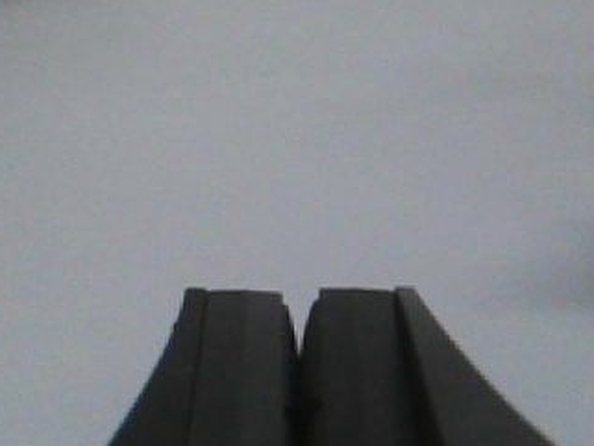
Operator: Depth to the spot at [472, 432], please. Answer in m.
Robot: ~0.10 m
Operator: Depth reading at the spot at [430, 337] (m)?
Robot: ~0.12 m
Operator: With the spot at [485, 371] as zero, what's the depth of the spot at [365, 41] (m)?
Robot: ~0.73 m
